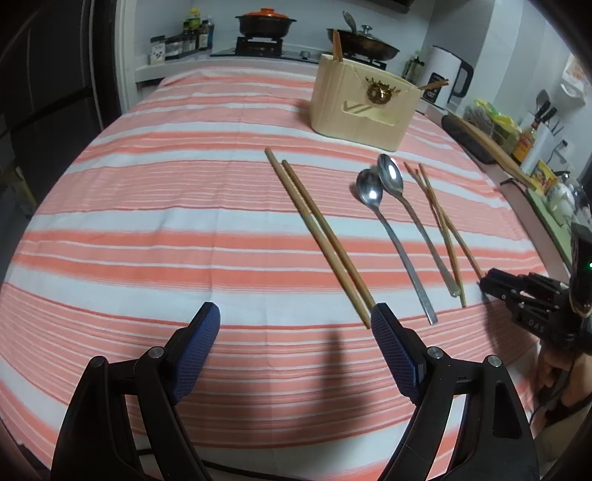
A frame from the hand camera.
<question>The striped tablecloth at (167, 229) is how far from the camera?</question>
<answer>17.8 centimeters.</answer>
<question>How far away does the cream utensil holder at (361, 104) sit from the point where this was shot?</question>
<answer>28.4 centimeters.</answer>
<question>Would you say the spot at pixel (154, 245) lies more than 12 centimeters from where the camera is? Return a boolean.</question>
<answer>True</answer>
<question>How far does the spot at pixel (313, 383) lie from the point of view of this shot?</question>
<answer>12.5 centimeters.</answer>
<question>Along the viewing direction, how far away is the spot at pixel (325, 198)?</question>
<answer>23.5 centimeters.</answer>
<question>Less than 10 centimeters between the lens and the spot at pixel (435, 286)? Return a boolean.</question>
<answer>False</answer>
